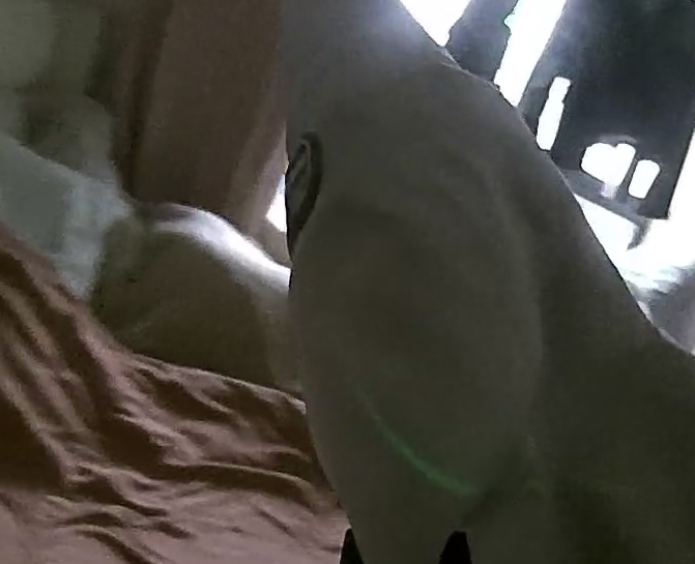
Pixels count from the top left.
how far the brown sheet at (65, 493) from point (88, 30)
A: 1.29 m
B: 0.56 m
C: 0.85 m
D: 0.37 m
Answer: A
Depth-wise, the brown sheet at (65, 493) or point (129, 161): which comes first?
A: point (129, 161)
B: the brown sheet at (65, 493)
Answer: B
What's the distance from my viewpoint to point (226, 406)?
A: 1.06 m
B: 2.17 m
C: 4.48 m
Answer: A
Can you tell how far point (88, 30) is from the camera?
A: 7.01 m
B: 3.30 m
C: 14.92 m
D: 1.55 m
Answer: D
